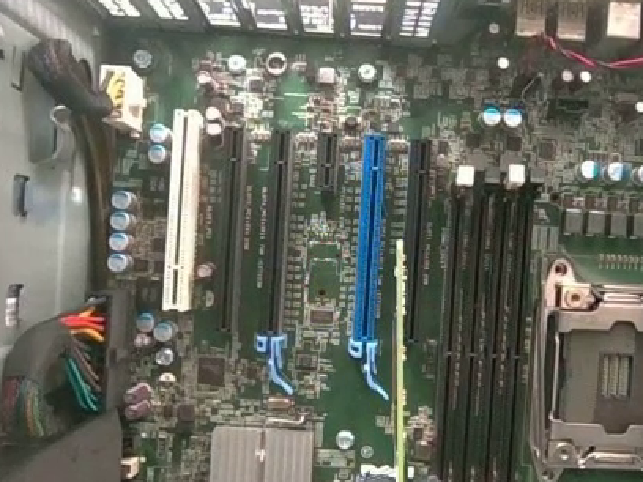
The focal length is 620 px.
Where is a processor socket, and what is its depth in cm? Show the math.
Position in the image: (613, 405)
Opposite edges: (611, 468), (618, 285)
Size in pixels = √((618 - 611)² + (468 - 285)²) = 183 px
Actual size ≈ 8.3 cm
Distance = focal length × actual size / size in pixels = 620 × 8.3 / 183 = 28.1 cm
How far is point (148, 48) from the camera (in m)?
0.28
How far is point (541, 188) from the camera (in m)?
0.28
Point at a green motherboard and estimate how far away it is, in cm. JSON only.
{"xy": [498, 142], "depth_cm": 28.2}
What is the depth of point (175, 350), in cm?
27.8
